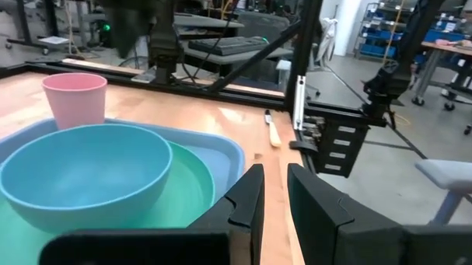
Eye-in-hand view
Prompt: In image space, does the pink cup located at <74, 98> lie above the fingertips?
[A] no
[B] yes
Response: B

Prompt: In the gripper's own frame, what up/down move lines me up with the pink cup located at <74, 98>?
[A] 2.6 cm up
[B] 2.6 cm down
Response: B

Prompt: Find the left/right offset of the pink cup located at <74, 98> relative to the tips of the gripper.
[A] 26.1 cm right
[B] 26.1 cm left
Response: B

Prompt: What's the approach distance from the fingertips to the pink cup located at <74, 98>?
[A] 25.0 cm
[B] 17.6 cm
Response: A

